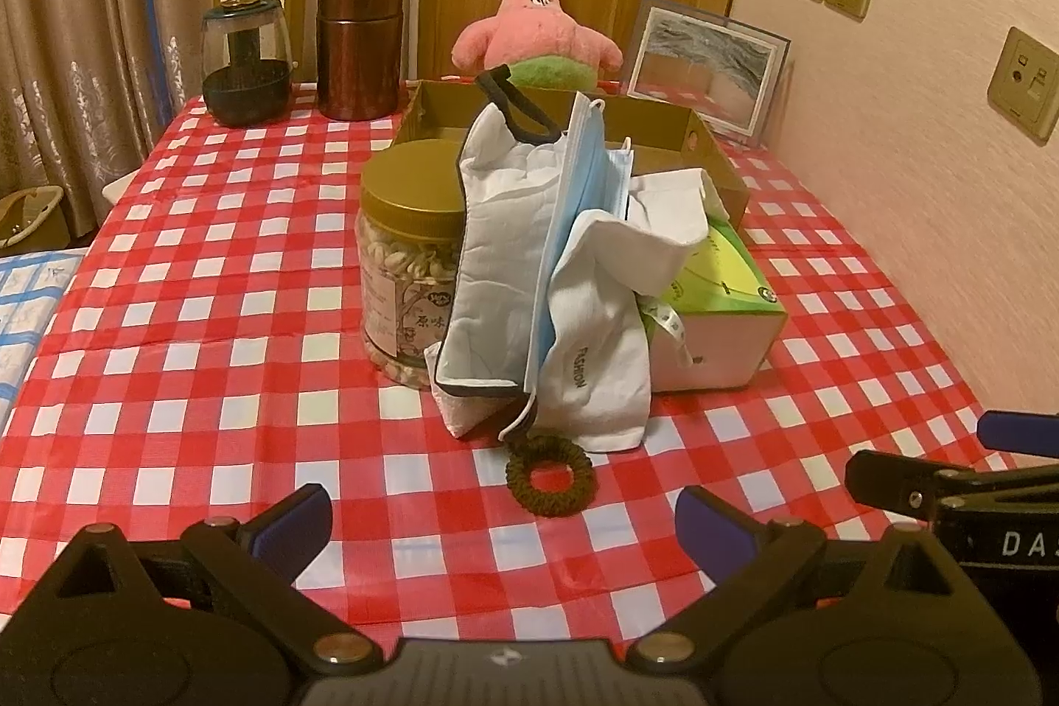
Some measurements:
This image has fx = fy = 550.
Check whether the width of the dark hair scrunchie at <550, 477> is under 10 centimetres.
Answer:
yes
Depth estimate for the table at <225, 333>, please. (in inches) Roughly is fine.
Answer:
Somewhere near 15 inches.
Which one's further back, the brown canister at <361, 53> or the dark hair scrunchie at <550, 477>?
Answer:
the brown canister
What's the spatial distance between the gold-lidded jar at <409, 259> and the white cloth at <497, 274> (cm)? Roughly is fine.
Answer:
Looks like 5 centimetres.
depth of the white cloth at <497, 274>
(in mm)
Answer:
The camera is 290 millimetres from the white cloth at <497, 274>.
